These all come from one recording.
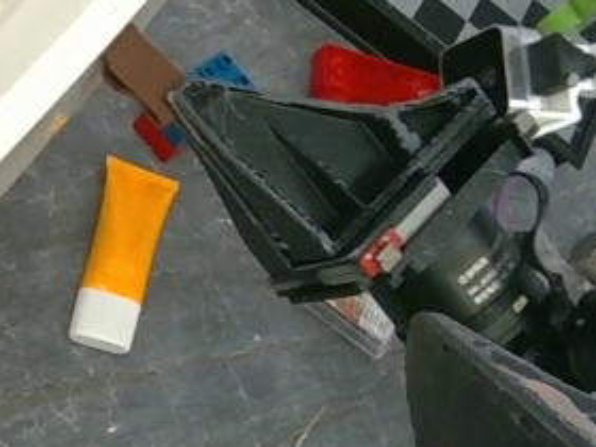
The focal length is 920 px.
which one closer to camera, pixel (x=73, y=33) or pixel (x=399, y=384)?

pixel (x=73, y=33)

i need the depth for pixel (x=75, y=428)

roughly 46.8 centimeters

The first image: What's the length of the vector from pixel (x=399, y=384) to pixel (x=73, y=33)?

roughly 35.1 centimeters

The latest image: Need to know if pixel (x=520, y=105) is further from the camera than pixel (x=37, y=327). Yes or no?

no

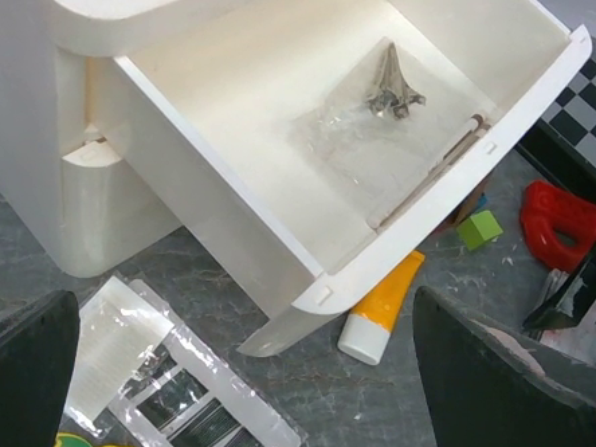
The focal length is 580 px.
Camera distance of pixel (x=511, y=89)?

roughly 38.2 centimeters

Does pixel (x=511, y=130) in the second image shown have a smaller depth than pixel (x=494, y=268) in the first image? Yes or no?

yes

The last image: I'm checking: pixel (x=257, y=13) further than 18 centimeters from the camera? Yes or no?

yes

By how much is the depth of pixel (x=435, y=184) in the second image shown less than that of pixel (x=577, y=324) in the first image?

8.9 centimeters

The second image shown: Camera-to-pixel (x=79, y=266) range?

roughly 39.5 centimeters

